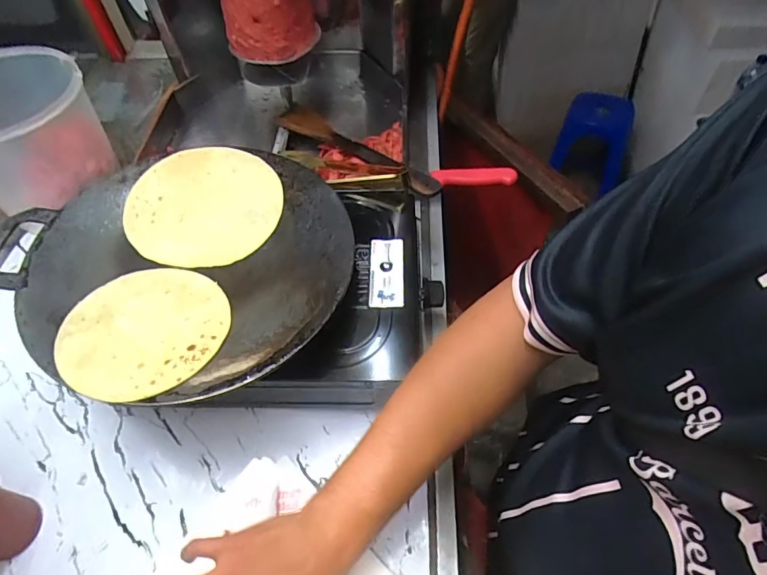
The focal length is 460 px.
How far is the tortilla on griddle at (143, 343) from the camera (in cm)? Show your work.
Edges: (56, 335), (227, 335)
Real size ≈ 16.5 cm
Apparent size = 227 - 56 = 171 px
Distance from the camera = focal length · real size / apparent size = 460 · 16.5 / 171 = 44.4 cm
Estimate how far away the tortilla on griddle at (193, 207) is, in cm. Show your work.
Edges: (124, 207), (283, 207)
Real size ≈ 18.9 cm
Apparent size = 283 - 124 = 159 px
Distance from the camera = focal length · real size / apparent size = 460 · 18.9 / 159 = 54.7 cm
